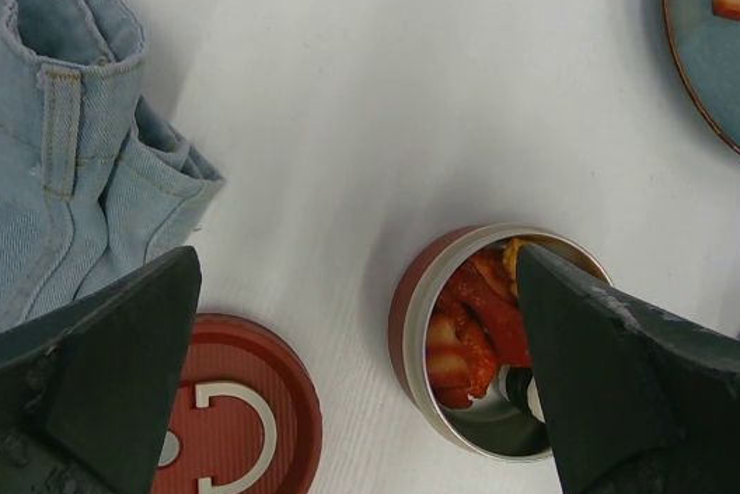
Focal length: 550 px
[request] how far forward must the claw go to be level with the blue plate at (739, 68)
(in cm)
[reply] 20.7 centimeters
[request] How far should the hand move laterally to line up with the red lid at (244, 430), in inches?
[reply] left 2.1 inches
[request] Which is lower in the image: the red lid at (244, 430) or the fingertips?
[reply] the red lid at (244, 430)
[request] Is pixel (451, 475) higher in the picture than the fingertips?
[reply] no
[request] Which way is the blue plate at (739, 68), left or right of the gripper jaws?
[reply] right
